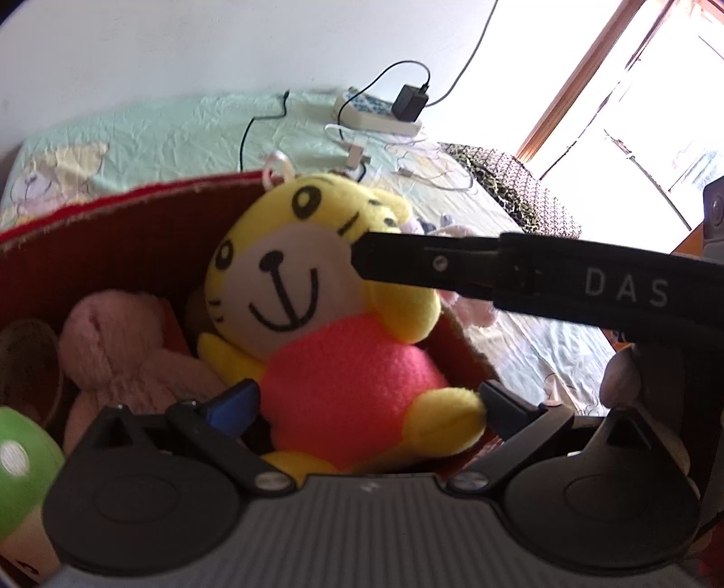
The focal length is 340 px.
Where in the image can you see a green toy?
[22,452]

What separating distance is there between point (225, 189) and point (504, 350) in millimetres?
333

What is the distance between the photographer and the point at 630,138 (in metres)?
1.72

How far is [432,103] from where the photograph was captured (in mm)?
809

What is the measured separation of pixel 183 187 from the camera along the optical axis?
15.5cm

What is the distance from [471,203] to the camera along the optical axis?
0.55 m

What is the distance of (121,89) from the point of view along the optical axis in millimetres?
338

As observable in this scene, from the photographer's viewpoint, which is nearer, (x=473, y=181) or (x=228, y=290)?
(x=228, y=290)

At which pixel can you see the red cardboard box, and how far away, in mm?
(135,199), 139 mm

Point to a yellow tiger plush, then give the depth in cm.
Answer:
(316, 294), 15.4 cm

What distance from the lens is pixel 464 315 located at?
13.17 inches

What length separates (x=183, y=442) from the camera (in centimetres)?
7.4

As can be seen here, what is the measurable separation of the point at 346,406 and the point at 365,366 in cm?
1.9

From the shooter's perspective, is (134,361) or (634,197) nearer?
(134,361)

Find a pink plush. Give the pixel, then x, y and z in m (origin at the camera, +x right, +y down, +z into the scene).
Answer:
[121, 353], at (-0.119, 0.025, 0.127)

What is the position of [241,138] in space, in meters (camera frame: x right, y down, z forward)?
(-0.189, -0.234, 0.418)

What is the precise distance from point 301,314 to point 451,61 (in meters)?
0.87

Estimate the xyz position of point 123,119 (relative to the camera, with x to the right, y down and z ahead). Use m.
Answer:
(-0.381, -0.278, 0.353)

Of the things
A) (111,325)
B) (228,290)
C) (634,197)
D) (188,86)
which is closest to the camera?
(111,325)

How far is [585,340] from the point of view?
17.91 inches
